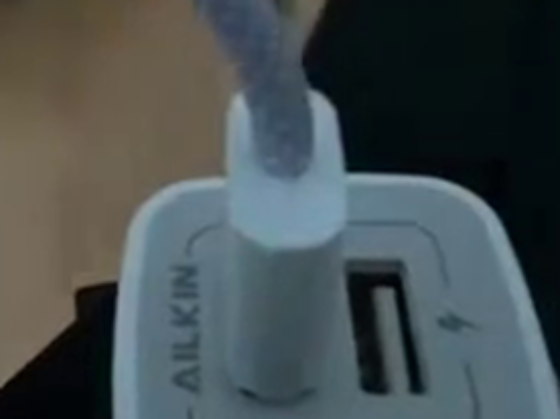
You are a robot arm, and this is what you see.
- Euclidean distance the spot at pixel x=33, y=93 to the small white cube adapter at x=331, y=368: 8.7 inches.
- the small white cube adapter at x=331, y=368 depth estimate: 3.0 inches.
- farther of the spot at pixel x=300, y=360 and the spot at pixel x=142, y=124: The spot at pixel x=142, y=124.
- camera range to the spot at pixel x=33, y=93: 10.9 inches.
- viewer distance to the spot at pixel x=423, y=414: 2.9 inches.
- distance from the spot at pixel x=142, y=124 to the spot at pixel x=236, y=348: 7.9 inches.
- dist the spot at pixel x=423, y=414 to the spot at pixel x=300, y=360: 0.4 inches.
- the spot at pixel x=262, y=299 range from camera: 2.7 inches.
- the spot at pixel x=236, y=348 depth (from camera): 2.8 inches.
